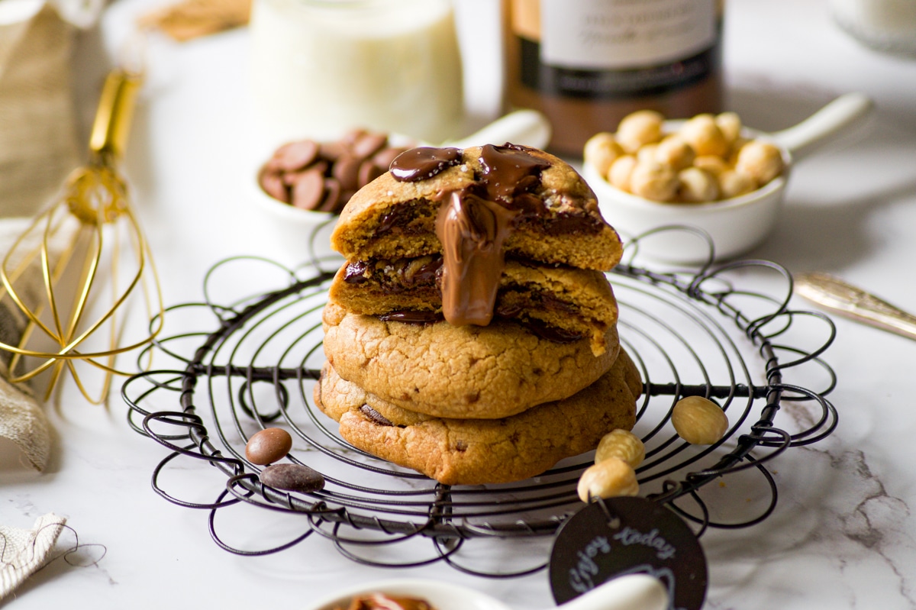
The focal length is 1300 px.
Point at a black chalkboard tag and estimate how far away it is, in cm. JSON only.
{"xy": [627, 550], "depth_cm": 30.8}
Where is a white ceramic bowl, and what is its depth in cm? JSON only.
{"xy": [317, 228], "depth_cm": 42.9}
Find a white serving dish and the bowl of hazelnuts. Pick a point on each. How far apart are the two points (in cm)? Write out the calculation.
White serving dish: pixel (720, 214), depth: about 42.6 cm
Bowl of hazelnuts: pixel (701, 179), depth: about 42.4 cm
Difference in the image plane: about 1.3 cm
Depth difference = 42.6 - 42.4 = 0.2 cm
Distance = sqrt(difference in the image plane^2 + depth difference^2) = sqrt(1.3^2 + 0.2^2) = 1.3 cm
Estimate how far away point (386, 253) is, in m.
0.338
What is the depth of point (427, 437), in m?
0.340
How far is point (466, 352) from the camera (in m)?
0.336
